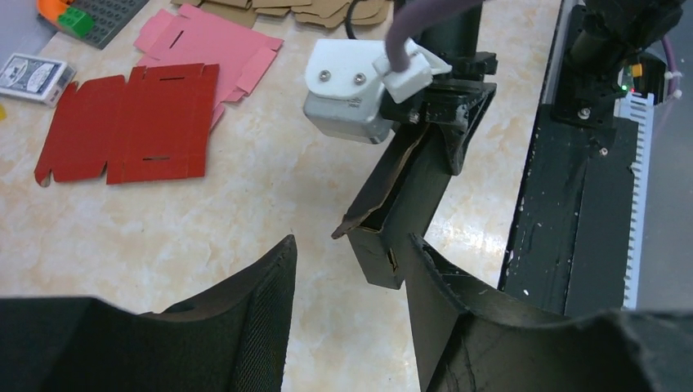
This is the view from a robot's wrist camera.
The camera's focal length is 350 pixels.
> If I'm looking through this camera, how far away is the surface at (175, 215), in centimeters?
Estimated at 41.7 cm.
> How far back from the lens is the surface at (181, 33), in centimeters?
Somewhere near 51.5 cm.
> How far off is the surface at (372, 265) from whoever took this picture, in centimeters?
I'd estimate 24.4 cm.
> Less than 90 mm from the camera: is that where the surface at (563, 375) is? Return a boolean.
true
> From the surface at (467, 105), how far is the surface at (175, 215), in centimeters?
Just about 35.6 cm.
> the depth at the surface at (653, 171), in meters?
Somewhere near 0.405 m.
